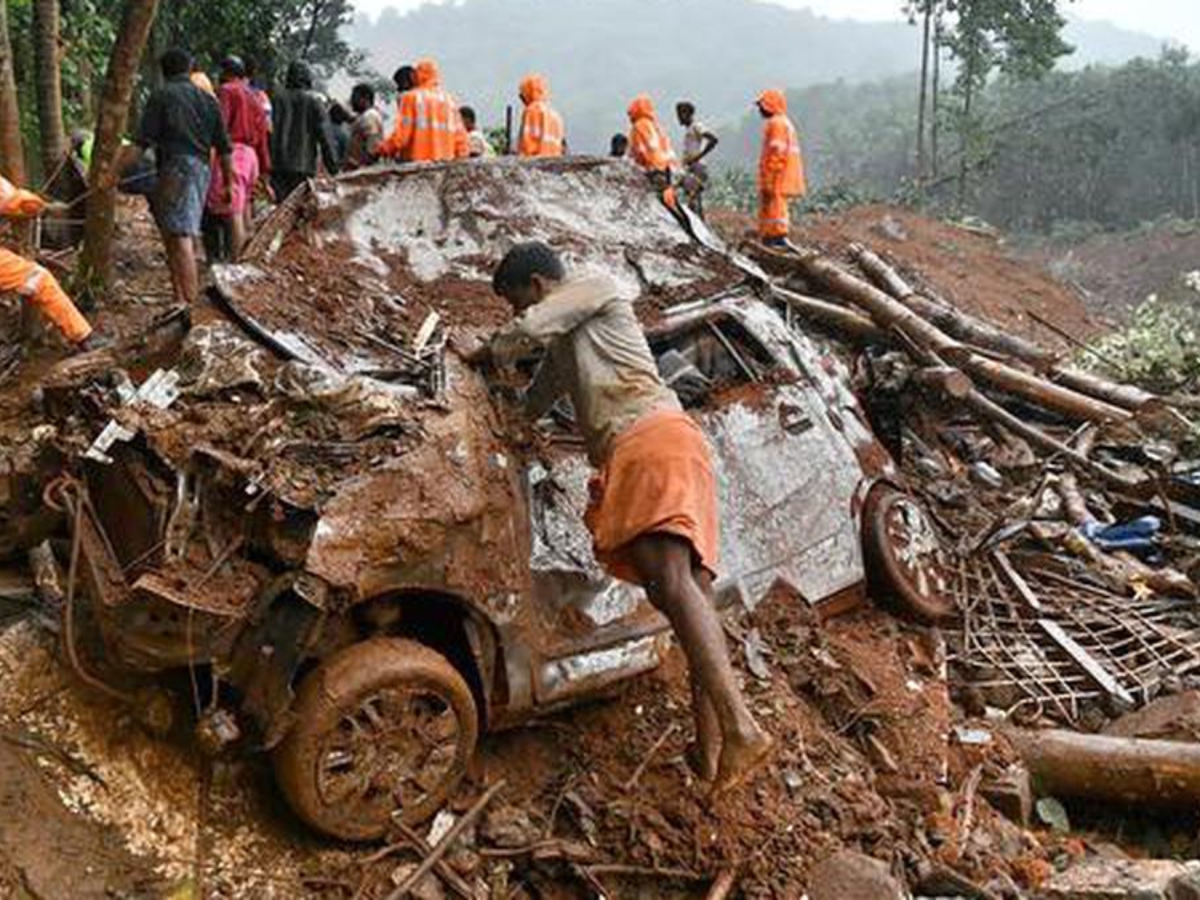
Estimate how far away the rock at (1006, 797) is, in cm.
448.0
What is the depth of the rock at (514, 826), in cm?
391.8
